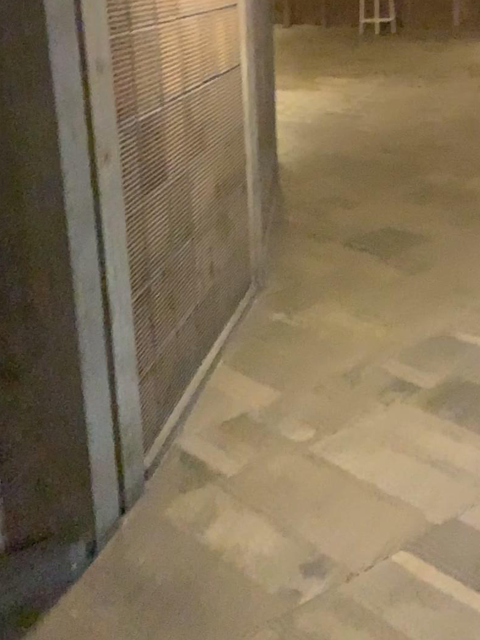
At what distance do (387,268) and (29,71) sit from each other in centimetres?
280

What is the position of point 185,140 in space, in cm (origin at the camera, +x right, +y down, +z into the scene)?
(-19, -62, 335)

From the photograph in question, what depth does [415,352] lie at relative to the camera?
3819 millimetres

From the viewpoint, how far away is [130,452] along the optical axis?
2886 millimetres

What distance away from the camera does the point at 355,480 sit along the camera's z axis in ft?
9.63

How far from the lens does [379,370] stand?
12.0 ft

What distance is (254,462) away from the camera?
3.07 meters

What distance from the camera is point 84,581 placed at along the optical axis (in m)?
2.54

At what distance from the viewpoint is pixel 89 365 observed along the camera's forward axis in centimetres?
253

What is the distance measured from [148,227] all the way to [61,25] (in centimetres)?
85

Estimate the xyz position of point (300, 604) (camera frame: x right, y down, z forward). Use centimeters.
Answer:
(15, 67, 241)

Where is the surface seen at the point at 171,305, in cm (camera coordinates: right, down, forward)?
(-23, -5, 326)

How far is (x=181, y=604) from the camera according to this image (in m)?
2.44

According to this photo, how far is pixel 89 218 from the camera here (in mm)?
2478
